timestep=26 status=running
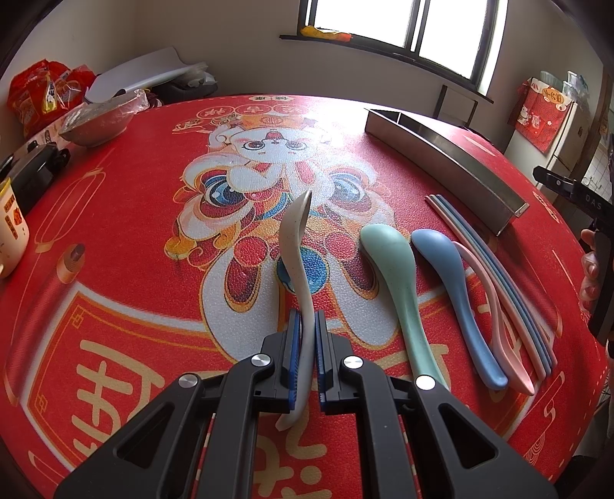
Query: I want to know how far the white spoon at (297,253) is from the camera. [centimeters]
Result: 13.0
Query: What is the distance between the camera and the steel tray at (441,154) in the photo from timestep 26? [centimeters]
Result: 24.3
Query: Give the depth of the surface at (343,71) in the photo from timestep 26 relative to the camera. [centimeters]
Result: 97.5
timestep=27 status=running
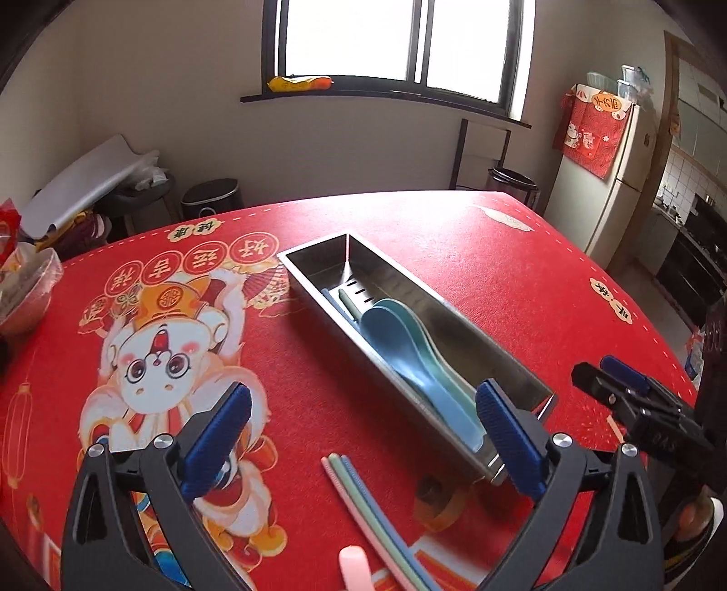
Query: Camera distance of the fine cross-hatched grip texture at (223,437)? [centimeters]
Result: 8.3
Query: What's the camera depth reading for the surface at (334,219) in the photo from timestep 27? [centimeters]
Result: 43.6
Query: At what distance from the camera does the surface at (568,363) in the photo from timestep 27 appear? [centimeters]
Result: 24.7
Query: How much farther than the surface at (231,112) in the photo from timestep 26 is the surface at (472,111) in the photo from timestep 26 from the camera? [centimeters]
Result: 80.3
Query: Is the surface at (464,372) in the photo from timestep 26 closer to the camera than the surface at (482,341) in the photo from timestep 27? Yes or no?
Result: Yes
